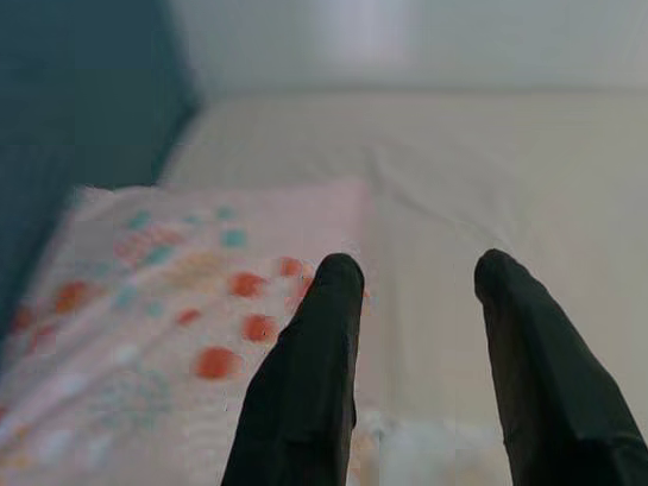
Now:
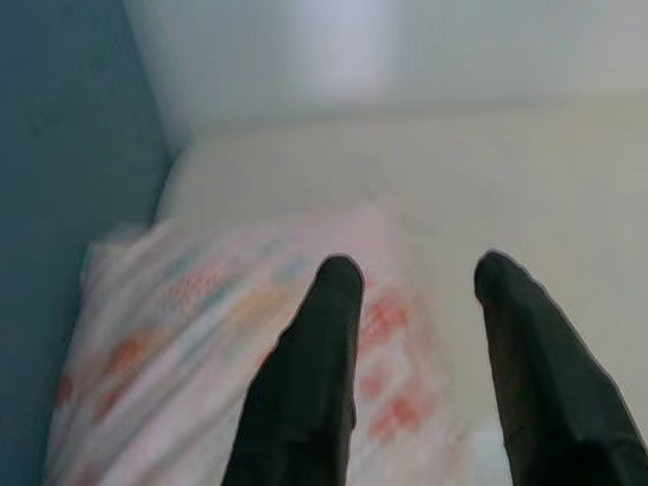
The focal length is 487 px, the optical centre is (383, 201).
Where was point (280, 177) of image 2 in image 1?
[285, 146]
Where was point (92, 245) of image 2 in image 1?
[73, 188]
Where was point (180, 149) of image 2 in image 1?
[200, 110]
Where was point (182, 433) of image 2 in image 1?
[93, 373]
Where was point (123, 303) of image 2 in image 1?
[83, 247]
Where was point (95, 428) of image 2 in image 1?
[27, 358]
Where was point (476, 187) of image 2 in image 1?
[480, 174]
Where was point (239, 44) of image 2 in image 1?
[263, 10]
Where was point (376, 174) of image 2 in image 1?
[381, 151]
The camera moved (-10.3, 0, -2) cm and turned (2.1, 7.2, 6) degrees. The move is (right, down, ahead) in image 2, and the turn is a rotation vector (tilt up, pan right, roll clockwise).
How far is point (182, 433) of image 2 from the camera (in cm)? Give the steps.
Same point in image 1: (93, 373)
Lens distortion: small
With the camera's turn undone = (93, 373) rotated by (-2.1, -7.2, -6) degrees = (21, 446)
Parallax in x = 21 − 182 = -161 px
Pixels from centre = 21 − 383 = -362 px
Depth = (focal length × move right − pixels from centre × move ahead) / parallax = (487 × (-10.3) − (-362) × (-2)) / (-161) = (-5016.1 − 724) / (-161) = -5740.1 / (-161) = 35.7 cm
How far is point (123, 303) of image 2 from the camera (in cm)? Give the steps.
Same point in image 1: (83, 247)
Lens distortion: small
With the camera's turn undone = (83, 247) rotated by (-2.1, -7.2, -6) degrees = (-3, 308)
Parallax in x = -3 − 123 = -126 px
Pixels from centre = -3 − 383 = -386 px
Depth = (focal length × move right − pixels from centre × move ahead) / parallax = (487 × (-10.3) − (-386) × (-2)) / (-126) = (-5016.1 − 772) / (-126) = -5788.1 / (-126) = 45.9 cm
